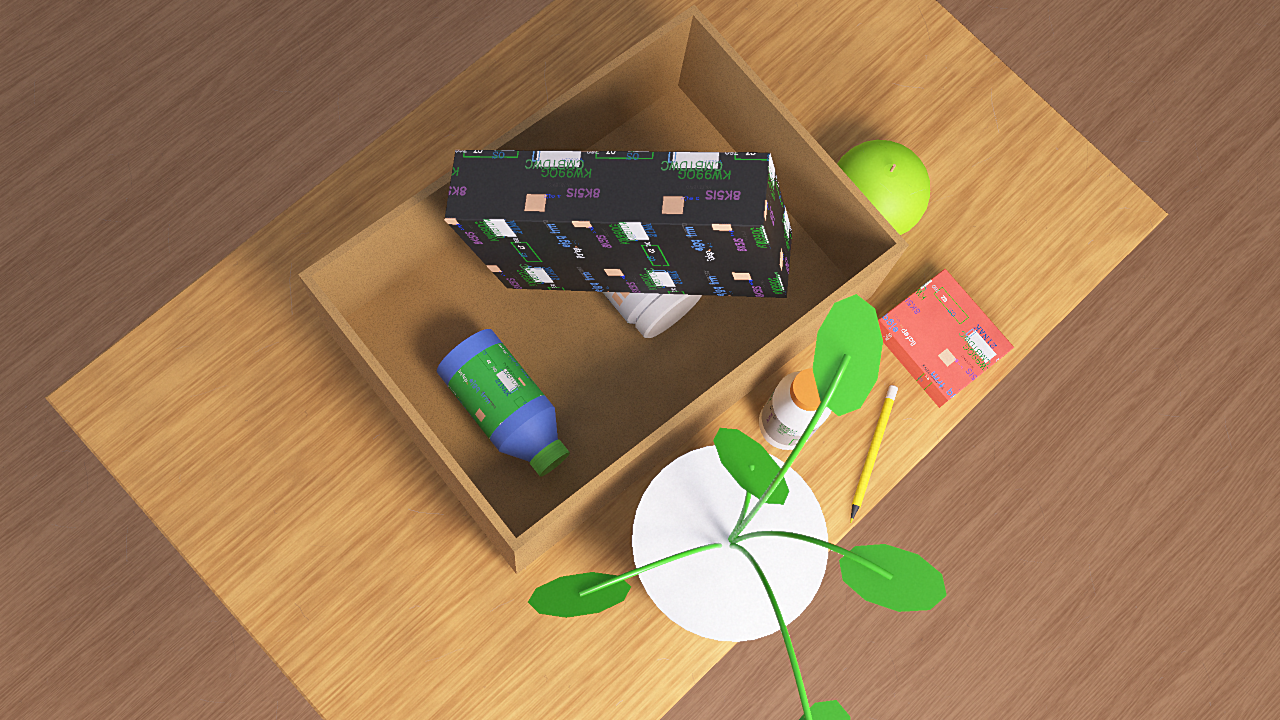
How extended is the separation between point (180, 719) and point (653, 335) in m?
1.161

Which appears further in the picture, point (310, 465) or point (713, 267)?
point (310, 465)

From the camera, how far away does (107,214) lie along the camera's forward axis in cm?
207.8

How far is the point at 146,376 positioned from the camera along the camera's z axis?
1.060 metres

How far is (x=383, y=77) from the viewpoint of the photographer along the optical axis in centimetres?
218.2

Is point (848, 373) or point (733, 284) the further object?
point (733, 284)

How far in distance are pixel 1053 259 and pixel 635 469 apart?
1.406 feet

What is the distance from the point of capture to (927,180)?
3.590ft

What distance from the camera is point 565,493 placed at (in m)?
1.056

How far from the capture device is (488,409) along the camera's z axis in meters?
1.020

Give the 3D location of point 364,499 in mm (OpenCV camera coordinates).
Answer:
(-218, 111, 1045)

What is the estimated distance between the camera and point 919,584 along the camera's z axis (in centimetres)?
76.9

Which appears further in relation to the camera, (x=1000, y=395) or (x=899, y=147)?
(x=1000, y=395)

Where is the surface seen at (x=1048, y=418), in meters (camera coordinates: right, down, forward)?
(0.651, 0.093, 2.101)

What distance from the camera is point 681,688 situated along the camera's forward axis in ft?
3.354

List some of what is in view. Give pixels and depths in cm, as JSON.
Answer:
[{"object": "box", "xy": [624, 220], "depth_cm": 90.1}, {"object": "bottle", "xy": [504, 401], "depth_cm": 101.7}]

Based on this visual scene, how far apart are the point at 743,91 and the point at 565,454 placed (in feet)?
1.069

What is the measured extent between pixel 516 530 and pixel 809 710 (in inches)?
13.55
